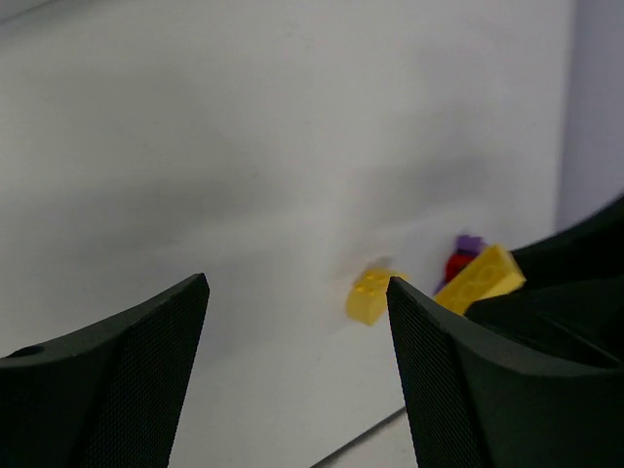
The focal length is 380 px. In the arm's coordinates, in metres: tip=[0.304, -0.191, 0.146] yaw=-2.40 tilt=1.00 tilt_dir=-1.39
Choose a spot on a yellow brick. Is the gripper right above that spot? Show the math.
Yellow brick: at (367, 304)
Where the gripper would land: (172, 248)
Gap right in the image ≈ 0.167 m
Gap up in the image ≈ -0.061 m
Image right, in the arm's axes = (cos(yaw), sin(yaw)) = (cos(-2.40), sin(-2.40)) = (-0.737, -0.675)
Image up, in the arm's axes = (-sin(yaw), cos(yaw)) = (0.675, -0.737)
Move = gap right * image right + gap up * image up = 0.167 * (-0.737, -0.675) + (-0.061) * (0.675, -0.737) = (-0.164, -0.068) m
Target = tip + move = (0.304, -0.191) + (-0.164, -0.068) = (0.140, -0.259) m
Distance to move = sqrt((-0.164)^2 + (-0.068)^2) = 0.178 m
Lined up (within 0.02 m)? 0.178 >= 0.02, so no
